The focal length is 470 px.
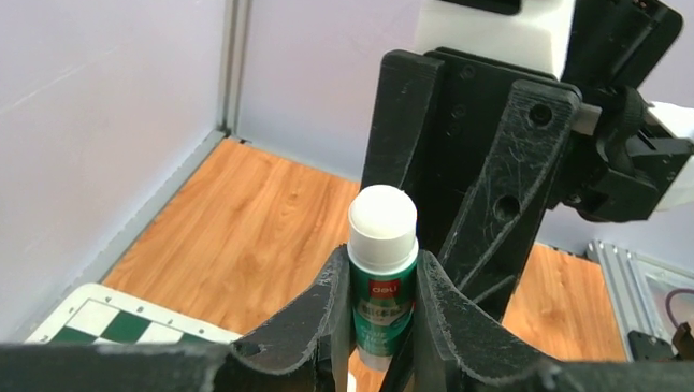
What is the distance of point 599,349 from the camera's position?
651mm

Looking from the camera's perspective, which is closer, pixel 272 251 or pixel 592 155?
pixel 592 155

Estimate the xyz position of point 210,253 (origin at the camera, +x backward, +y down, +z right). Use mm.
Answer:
(-626, 76, -178)

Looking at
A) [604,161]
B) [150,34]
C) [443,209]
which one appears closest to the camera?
[443,209]

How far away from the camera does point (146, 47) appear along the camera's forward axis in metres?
0.557

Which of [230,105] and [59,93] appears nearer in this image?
[59,93]

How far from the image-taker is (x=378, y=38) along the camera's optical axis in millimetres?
727

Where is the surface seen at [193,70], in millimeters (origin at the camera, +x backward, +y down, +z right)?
(-697, -182, -220)

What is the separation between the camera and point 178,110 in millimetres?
691

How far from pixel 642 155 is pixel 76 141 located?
1.644 feet

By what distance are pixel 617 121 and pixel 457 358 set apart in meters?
0.216

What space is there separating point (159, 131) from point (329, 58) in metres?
0.286

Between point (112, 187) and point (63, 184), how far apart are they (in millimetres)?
92

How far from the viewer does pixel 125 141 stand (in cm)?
57.6

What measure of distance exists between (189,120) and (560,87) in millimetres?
673

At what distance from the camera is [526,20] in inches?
6.35

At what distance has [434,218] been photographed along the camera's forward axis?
0.193 meters

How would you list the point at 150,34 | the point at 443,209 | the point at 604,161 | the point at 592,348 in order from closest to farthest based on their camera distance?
the point at 443,209 → the point at 604,161 → the point at 150,34 → the point at 592,348

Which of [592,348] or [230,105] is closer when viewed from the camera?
[592,348]

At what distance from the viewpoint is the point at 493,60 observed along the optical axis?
0.171 meters

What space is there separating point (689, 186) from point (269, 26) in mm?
644

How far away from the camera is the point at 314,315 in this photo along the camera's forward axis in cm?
9.1

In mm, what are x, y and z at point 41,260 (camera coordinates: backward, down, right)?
(-495, 66, -308)
